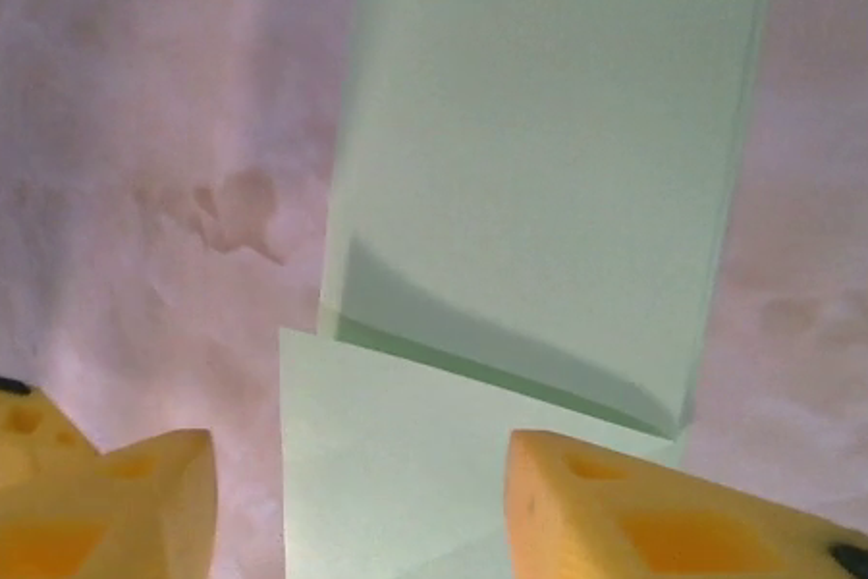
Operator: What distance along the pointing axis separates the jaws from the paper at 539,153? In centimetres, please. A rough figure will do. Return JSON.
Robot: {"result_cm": 8}
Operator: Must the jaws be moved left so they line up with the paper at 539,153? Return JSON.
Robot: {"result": false}
